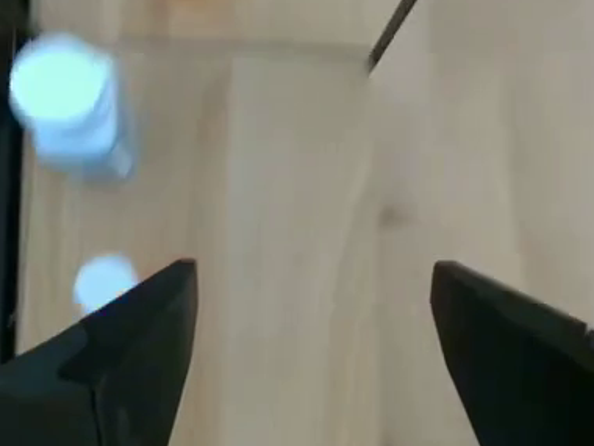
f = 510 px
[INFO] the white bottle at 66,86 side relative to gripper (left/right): Left
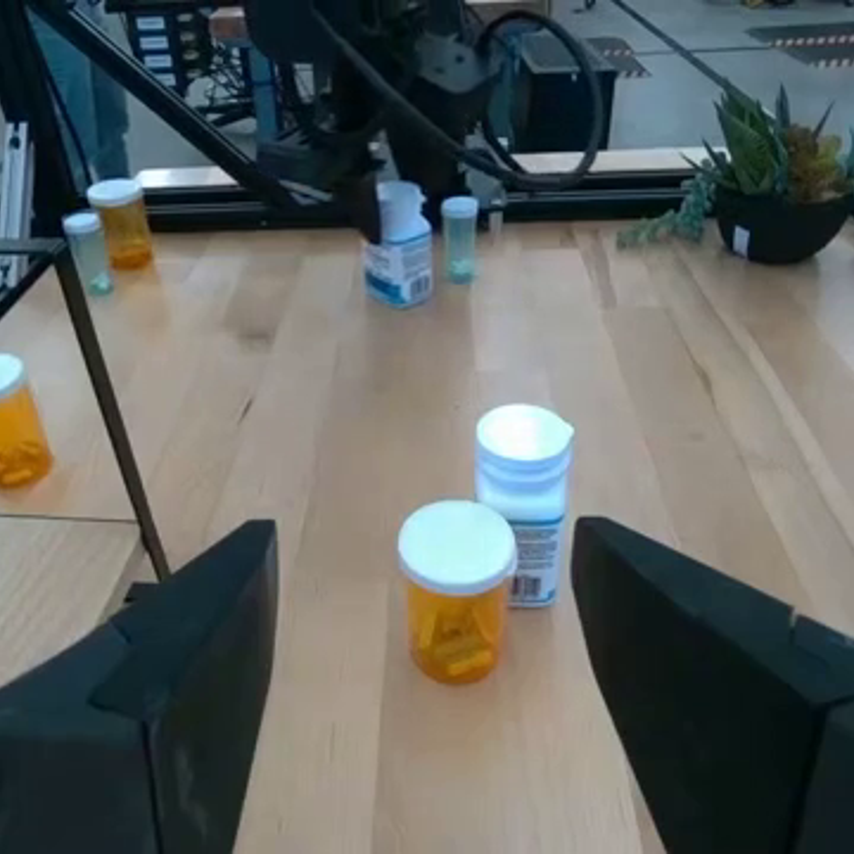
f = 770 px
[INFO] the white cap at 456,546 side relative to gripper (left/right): Right
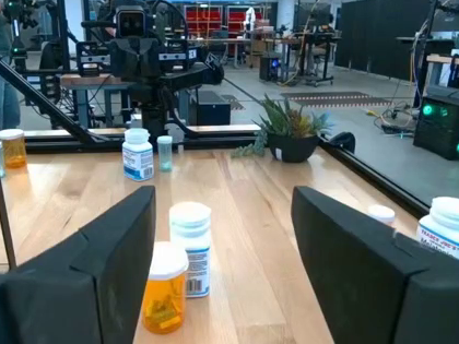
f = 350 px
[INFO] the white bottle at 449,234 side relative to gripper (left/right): Right
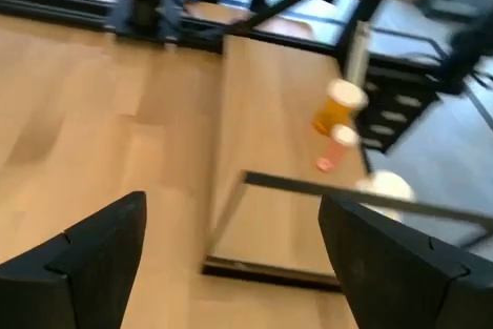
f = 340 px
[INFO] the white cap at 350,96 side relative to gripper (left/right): Right
